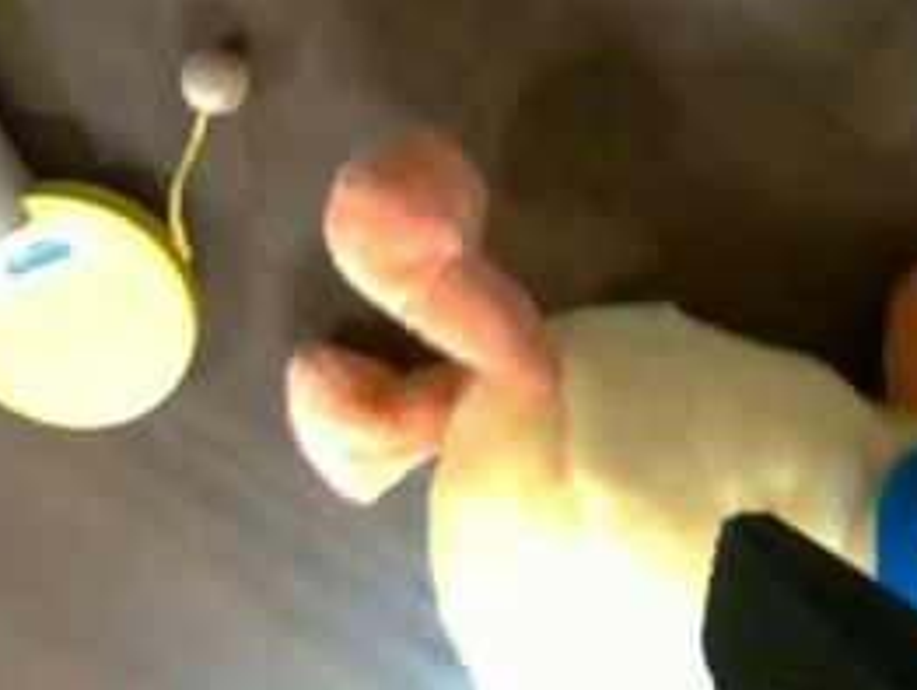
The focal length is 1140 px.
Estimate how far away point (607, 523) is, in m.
0.16
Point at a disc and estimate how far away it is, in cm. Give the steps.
Pixel: (71, 295)
Endpoints: (21, 229), (133, 419)
Size in the image = √((133 - 21)² + (419 - 229)²) = 221 px
Actual size ≈ 4.5 cm
Distance from the camera = focal length × actual size / size in the image = 1140 × 4.5 / 221 = 23.2 cm
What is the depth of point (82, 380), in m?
0.22
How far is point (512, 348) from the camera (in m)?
0.17
